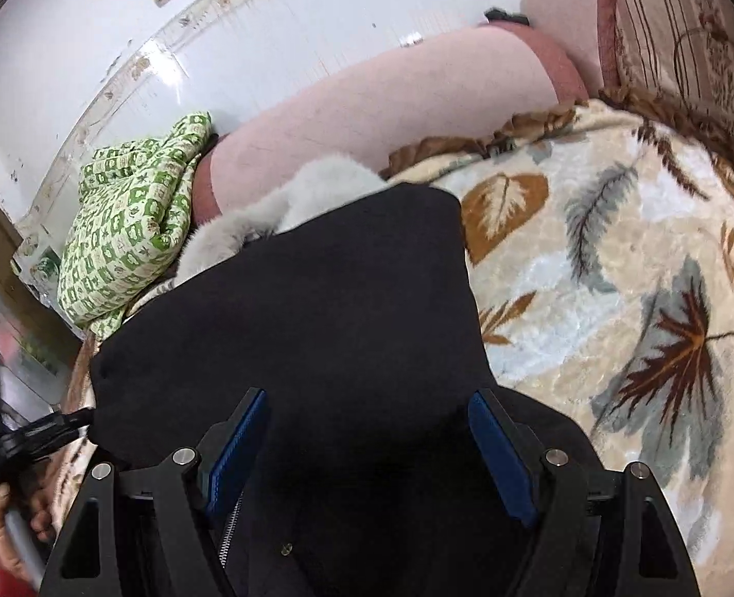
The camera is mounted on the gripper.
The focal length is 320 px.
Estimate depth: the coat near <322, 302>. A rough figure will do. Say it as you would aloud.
Two hundred eight millimetres.
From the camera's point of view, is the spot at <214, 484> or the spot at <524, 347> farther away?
The spot at <524, 347>.
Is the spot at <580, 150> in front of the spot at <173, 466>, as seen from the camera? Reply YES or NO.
NO.
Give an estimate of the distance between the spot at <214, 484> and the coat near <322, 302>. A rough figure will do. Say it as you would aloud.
One hundred fifty-two millimetres.
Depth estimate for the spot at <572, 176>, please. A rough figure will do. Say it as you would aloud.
Two hundred ninety-nine millimetres.
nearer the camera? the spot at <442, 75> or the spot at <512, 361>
The spot at <512, 361>.
